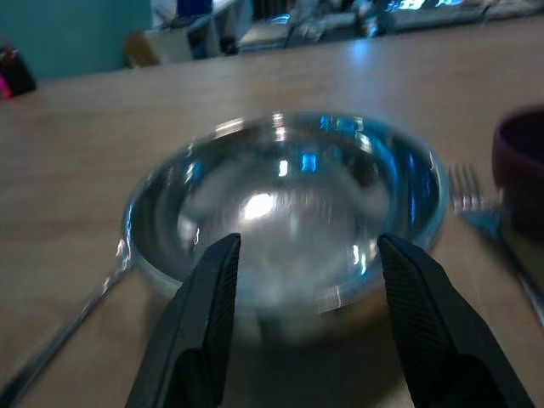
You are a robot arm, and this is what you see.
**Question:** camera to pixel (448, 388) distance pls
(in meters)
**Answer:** 0.070 m

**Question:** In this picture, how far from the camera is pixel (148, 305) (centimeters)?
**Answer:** 18.4 cm

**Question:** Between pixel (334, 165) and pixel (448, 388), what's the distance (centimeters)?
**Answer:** 15.1 cm

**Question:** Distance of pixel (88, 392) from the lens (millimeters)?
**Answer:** 150 mm

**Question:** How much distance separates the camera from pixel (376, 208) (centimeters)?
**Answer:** 18.4 cm

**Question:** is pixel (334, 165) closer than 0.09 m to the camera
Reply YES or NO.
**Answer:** NO

